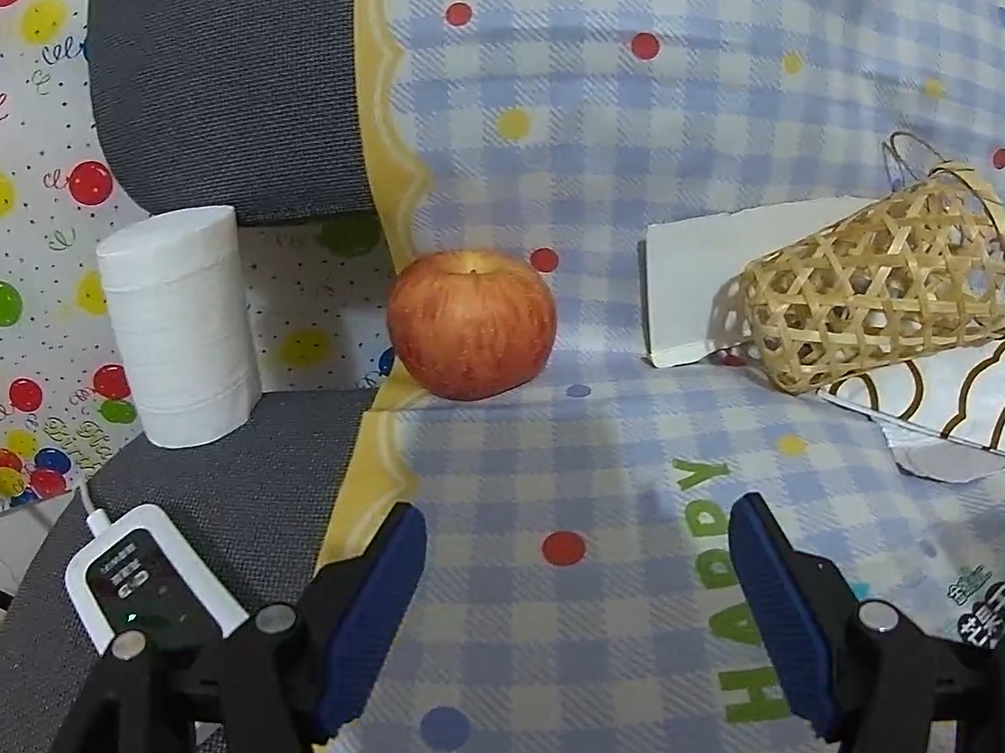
The arm must reach the apple, starting from the paper roll; which direction across the image is that, left or right? Answer: right
If the robot turns its camera a little to the left, does the white remote move toward the middle of the view? Answer: yes
If a laser pointer's dot moved from the paper roll to the white card at (691, 283) on a screen displaying this picture, would it travel right or left? Answer: right
Starting at the apple in the picture, which direction, right or left, leads horizontally to the white remote? Answer: left
Which way should a virtual pan shift the view, right or left, so that the white card at (691, 283) drifts toward the edge? Answer: left
In a depth image where larger numbers mean farther from the camera, which would have the larger value, the white card at (691, 283) or the white remote? Answer: the white card
